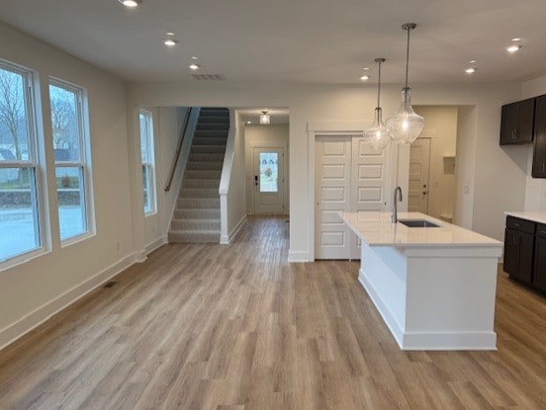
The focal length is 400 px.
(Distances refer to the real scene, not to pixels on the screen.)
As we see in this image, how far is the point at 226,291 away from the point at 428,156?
5.48 m

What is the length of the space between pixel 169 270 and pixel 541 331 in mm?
4575

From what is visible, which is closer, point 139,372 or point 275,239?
point 139,372

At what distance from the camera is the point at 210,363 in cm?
305

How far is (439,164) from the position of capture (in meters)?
8.16

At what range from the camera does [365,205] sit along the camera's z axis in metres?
6.22

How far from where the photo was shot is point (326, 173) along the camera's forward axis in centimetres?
622

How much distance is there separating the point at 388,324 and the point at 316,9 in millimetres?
2798

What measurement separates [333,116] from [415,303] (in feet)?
11.7

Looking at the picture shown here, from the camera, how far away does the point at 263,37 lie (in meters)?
3.81

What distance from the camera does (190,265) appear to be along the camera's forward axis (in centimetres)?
611

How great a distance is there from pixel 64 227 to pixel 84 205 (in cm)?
50

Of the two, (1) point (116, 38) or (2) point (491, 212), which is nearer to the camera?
(1) point (116, 38)

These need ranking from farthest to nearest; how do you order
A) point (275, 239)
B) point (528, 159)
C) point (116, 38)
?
point (275, 239), point (528, 159), point (116, 38)

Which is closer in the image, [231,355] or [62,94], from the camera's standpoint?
[231,355]

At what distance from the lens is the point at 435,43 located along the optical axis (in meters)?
3.92

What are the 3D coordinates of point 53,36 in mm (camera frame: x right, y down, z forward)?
(-2049, -1582, 3869)

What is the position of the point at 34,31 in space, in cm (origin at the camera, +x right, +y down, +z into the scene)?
(-215, -156, 372)

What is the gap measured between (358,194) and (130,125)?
11.8ft

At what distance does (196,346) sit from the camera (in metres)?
3.35

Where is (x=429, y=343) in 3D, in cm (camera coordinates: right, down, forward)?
(130, 115, 321)

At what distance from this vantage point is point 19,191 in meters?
3.75

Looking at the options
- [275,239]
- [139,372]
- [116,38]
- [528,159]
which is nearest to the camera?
[139,372]
